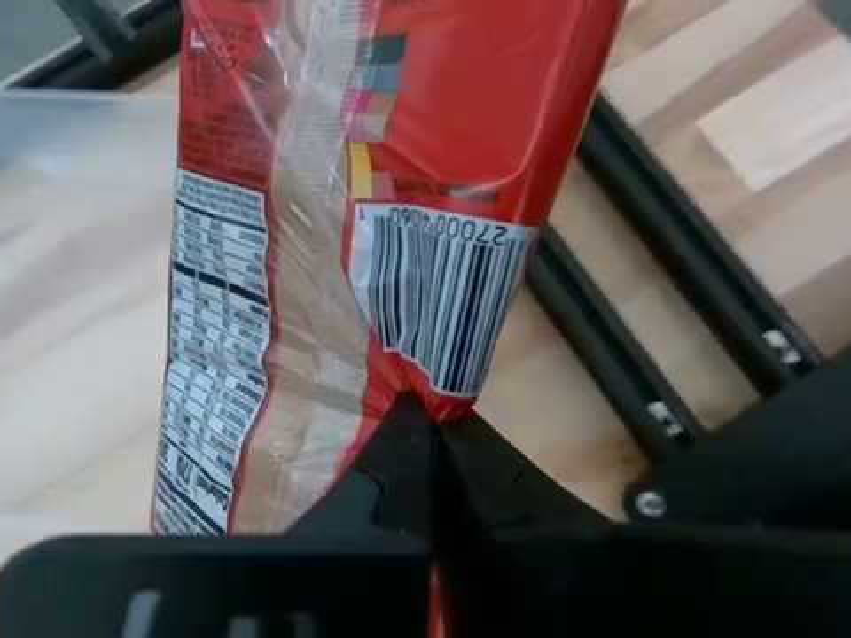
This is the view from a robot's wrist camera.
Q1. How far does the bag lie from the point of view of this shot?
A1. 10.2 cm

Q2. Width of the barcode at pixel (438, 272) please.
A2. 2.6 cm

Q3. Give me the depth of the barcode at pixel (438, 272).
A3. 9.7 cm

